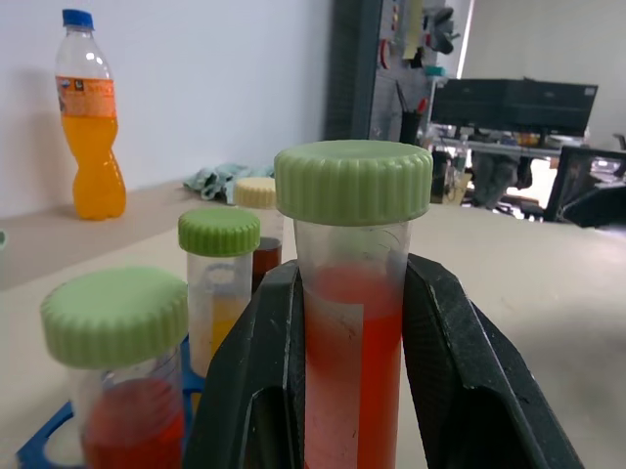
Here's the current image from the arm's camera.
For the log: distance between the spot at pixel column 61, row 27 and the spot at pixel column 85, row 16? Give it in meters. 0.086 meters
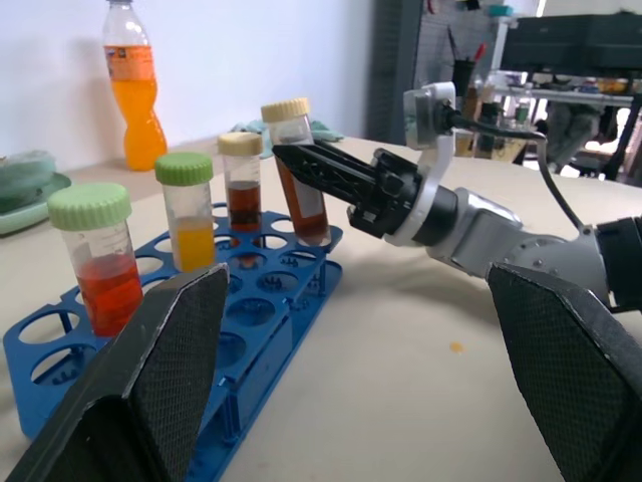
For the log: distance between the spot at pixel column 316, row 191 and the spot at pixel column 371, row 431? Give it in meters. 0.163 meters
